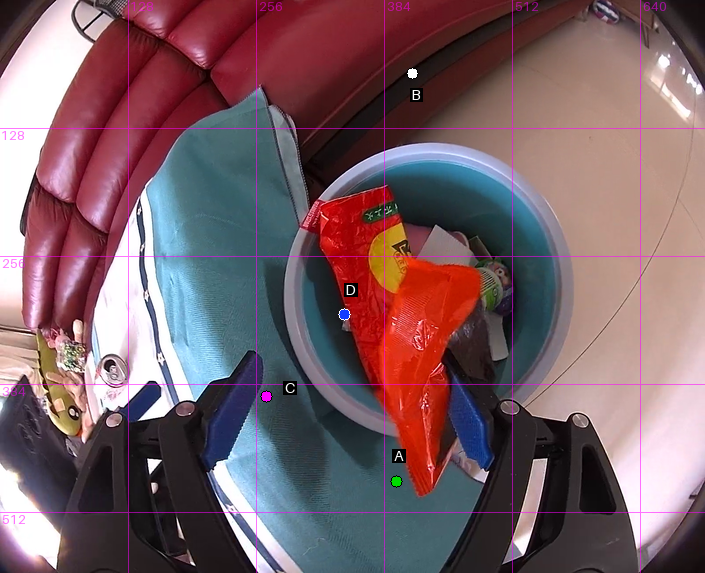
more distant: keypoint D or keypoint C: Keypoint D
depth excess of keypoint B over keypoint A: 0.187m
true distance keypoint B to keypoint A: 0.613m
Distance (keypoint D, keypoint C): 0.138m
